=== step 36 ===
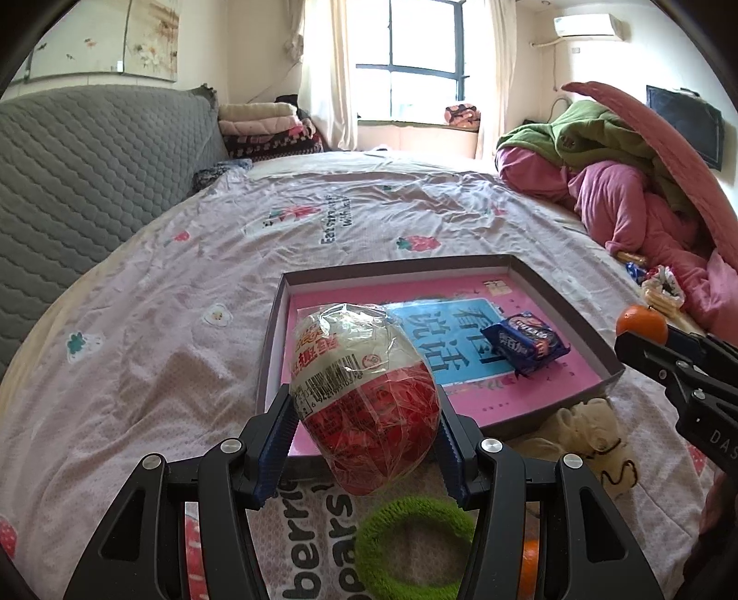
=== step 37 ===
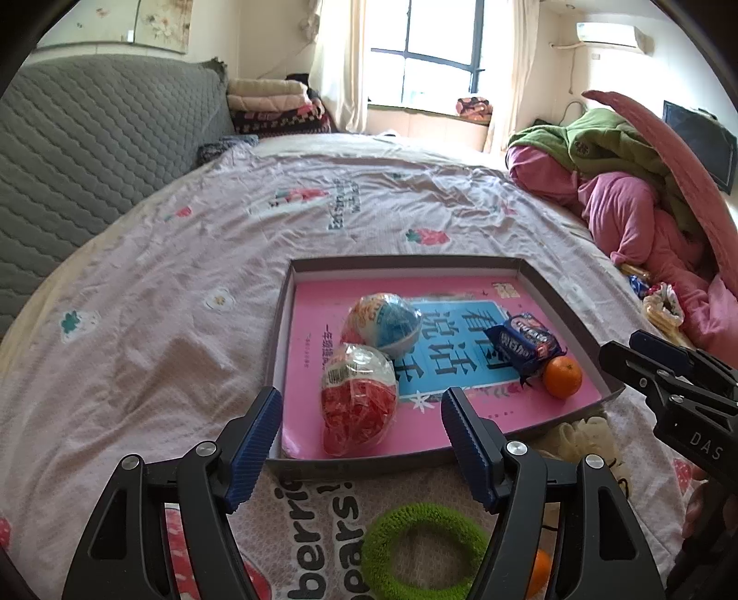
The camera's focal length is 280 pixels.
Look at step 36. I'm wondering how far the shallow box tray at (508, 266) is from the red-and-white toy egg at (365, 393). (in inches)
13.4in
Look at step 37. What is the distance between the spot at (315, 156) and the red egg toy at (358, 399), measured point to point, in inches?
32.9in
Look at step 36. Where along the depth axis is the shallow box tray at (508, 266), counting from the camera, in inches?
13.7in
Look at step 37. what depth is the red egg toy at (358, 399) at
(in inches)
6.2in
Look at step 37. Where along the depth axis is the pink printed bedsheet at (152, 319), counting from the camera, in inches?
9.6in
